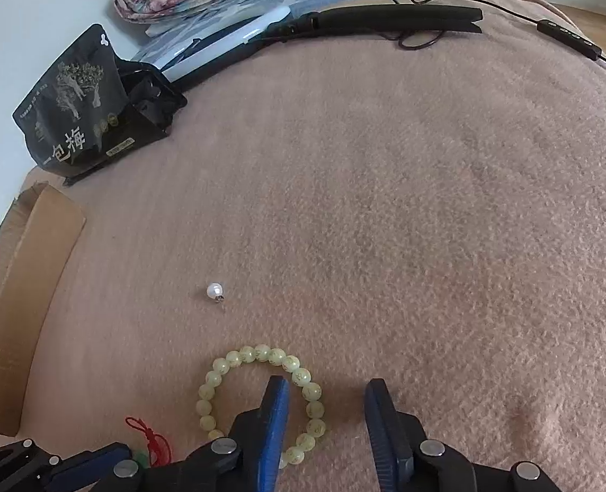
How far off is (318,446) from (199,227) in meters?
0.148

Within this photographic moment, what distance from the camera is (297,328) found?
0.468 feet

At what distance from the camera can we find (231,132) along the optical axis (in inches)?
9.91

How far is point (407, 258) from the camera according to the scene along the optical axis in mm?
140

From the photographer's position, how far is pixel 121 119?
0.282m

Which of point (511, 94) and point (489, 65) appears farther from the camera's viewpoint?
point (489, 65)

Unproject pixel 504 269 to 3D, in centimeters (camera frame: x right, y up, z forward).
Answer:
(8.6, -0.7, 12.0)

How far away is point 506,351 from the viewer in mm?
104

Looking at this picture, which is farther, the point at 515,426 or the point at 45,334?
the point at 45,334

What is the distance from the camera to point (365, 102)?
0.212m

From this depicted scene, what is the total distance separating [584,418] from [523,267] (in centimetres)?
7.1

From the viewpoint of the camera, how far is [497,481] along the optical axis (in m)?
0.055

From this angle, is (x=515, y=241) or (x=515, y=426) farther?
(x=515, y=241)

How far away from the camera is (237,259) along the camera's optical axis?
176 mm

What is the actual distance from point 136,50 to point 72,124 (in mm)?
863

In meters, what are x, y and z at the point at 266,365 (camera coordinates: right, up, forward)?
(-0.017, -0.053, 0.139)

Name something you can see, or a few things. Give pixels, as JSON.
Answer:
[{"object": "bead bracelet", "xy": [300, 376]}]

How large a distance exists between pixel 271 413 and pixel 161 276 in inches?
5.40
